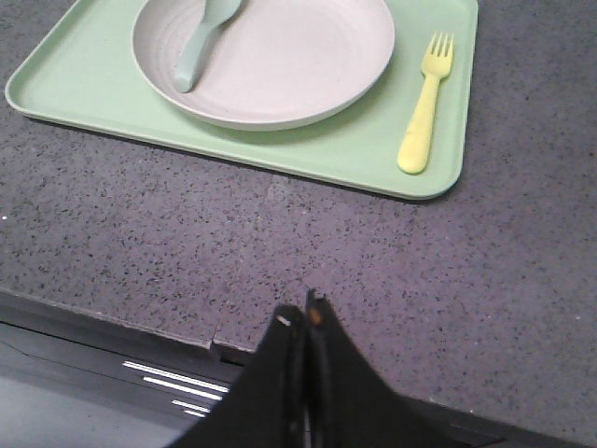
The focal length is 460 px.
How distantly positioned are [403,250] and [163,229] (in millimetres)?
169

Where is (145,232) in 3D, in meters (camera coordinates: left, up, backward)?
(0.106, -0.014, -0.325)

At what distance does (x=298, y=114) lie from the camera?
1.251 feet

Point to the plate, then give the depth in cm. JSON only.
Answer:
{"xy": [280, 64], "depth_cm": 41.2}

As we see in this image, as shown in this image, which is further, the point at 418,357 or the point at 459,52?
the point at 459,52

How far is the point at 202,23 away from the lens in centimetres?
42.5

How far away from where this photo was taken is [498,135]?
371 millimetres

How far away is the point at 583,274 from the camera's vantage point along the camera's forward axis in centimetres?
30.6

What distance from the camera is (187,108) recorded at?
35.4 cm

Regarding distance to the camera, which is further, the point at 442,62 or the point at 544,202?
the point at 442,62

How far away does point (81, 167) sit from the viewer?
355 mm

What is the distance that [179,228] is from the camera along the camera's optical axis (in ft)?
1.073

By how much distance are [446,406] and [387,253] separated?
0.328ft

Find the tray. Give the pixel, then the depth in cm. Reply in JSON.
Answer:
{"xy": [84, 84], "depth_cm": 40.0}

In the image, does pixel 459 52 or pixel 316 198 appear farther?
pixel 459 52

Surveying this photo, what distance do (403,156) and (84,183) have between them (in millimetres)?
242

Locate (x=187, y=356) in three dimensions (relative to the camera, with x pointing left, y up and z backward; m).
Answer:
(0.072, -0.095, -0.307)

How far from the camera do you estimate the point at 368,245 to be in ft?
1.048

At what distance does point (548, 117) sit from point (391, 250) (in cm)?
18.7
